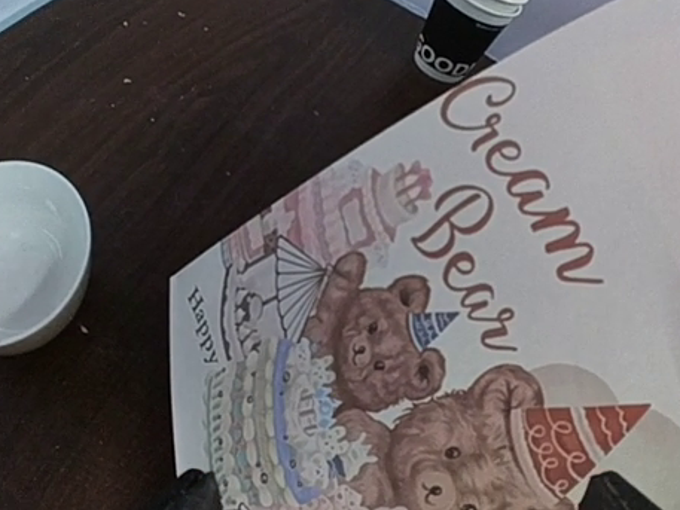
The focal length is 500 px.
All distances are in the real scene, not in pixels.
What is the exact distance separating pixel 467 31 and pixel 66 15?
40.5 cm

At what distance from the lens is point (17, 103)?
1.163ft

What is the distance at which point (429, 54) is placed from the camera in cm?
49.1

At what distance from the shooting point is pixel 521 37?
591 mm

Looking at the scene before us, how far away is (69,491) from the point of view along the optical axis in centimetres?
24.1

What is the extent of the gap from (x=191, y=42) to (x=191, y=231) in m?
0.212

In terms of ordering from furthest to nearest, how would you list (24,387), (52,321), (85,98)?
(85,98) > (24,387) > (52,321)

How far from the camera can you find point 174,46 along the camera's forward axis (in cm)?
43.1

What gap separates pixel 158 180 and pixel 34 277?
0.390 feet

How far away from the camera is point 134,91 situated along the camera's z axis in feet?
1.290

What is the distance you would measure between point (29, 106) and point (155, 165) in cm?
13.4

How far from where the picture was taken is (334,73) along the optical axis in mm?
470

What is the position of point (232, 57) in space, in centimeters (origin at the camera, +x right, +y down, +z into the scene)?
(-10.5, -18.6, 44.5)

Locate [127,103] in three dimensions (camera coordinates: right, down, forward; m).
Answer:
(-0.182, -0.125, 0.385)

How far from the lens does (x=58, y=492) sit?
0.784 ft

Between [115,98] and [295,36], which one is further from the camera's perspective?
[295,36]

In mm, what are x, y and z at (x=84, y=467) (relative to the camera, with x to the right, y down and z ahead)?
(-152, 123, 251)

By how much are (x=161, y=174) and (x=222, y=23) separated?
20.3 cm

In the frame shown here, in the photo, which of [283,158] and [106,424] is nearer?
[106,424]

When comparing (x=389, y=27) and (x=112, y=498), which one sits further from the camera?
(x=389, y=27)

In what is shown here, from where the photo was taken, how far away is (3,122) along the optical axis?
342 mm

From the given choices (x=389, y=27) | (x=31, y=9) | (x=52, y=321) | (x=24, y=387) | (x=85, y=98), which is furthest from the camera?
(x=389, y=27)

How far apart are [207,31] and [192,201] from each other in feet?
0.675
